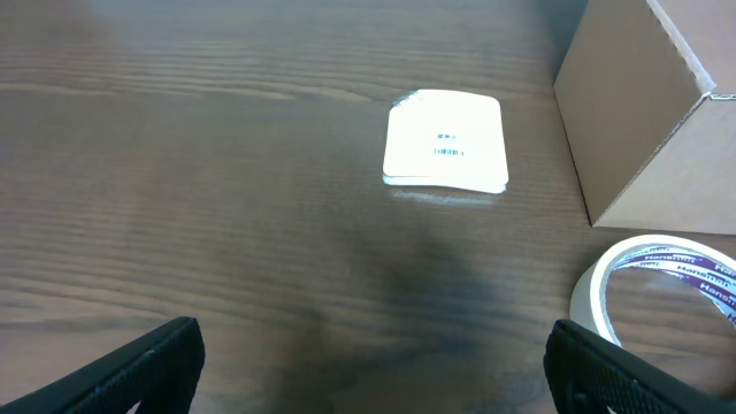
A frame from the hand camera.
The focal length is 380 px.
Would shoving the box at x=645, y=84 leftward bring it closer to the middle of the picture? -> Yes
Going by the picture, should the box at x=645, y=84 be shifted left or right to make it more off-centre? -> Right
